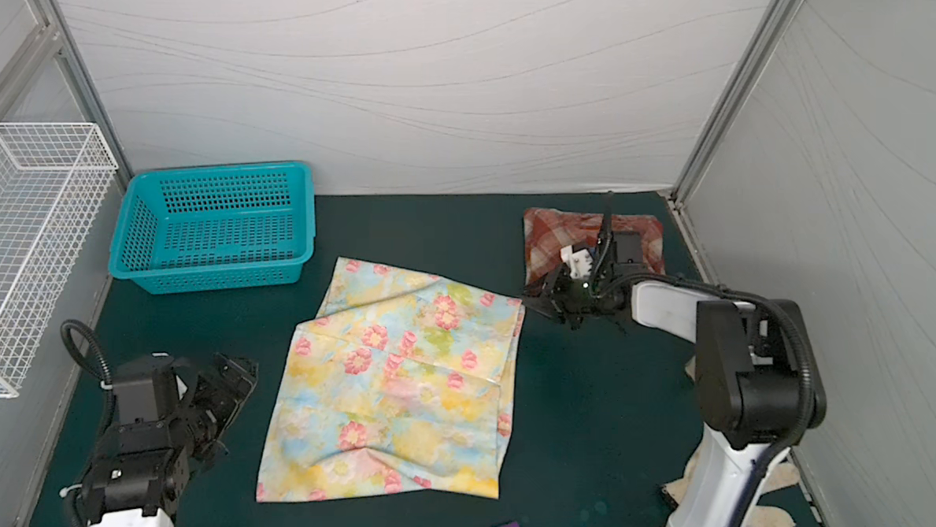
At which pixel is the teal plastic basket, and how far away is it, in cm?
(246, 226), 118.8 cm
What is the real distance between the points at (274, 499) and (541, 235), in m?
0.665
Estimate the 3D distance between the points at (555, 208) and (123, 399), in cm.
90.1
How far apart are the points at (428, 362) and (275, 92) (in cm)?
56.4
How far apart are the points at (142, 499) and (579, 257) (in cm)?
74.1
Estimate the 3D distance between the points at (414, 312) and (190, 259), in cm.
45.8
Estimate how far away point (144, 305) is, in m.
1.066
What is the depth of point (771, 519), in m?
0.821
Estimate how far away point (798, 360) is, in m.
0.493
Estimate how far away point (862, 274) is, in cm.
81.3
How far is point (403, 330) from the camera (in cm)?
99.2
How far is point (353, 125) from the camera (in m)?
1.124
